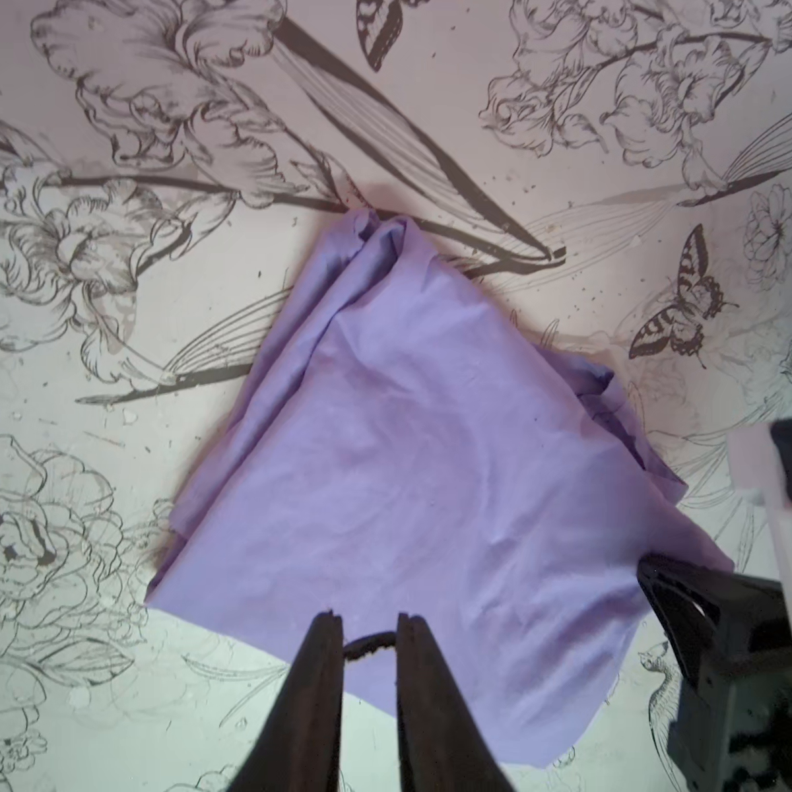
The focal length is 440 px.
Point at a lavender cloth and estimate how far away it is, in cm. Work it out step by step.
Position in the image: (435, 471)
Endpoints: (241, 392), (645, 612)
Span in the image = √((645 - 241)² + (612 - 392)²) = 460 px
True span ≈ 24.4 cm
Depth = focal length · true span / span in the image = 440 · 24.4 / 460 = 23.3 cm
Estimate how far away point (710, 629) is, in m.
0.194
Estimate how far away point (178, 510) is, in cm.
22.7
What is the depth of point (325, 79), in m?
0.217
